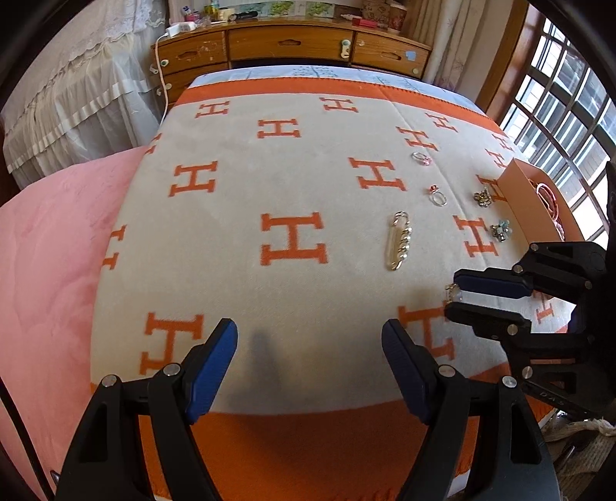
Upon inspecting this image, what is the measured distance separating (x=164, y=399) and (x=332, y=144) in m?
0.248

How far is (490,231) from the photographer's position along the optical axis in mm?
189

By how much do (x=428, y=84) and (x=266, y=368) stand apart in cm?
64.2

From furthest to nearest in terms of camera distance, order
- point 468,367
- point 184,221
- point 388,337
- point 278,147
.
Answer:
point 278,147 → point 184,221 → point 468,367 → point 388,337

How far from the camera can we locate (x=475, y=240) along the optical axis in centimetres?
18.2

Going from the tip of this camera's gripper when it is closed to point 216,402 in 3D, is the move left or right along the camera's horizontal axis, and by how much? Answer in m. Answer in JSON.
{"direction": "left", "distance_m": 0.054}

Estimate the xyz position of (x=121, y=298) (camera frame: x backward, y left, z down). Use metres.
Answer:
(-0.140, 0.143, 0.028)

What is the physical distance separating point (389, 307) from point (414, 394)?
0.084 m

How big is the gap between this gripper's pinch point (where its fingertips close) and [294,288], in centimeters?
3.0

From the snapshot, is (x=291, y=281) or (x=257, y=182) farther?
(x=257, y=182)

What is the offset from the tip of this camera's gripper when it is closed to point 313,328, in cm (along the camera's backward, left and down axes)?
(-1.2, -0.5, 0.7)

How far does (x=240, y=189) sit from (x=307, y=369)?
0.493 feet

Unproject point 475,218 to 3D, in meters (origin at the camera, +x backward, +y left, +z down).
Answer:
(-0.195, -0.173, -0.044)

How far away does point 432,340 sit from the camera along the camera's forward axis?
5.54 inches

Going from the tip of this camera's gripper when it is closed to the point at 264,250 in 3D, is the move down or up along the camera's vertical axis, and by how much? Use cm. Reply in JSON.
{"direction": "up", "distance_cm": 4.3}

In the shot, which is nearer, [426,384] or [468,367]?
[426,384]

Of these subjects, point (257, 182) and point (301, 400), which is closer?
point (301, 400)

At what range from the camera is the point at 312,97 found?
280 mm

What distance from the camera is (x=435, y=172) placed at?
0.724ft

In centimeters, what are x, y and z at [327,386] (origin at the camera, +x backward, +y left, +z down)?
(-12.7, -1.3, 7.4)

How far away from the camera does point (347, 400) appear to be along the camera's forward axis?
12.3 centimetres

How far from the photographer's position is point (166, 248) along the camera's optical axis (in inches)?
6.35

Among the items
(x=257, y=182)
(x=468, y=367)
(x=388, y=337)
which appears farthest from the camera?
(x=257, y=182)

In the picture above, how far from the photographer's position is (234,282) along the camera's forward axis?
0.153 m

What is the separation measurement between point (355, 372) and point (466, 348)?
9.0cm

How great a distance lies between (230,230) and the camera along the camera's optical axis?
17.1cm

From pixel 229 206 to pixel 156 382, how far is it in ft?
0.481
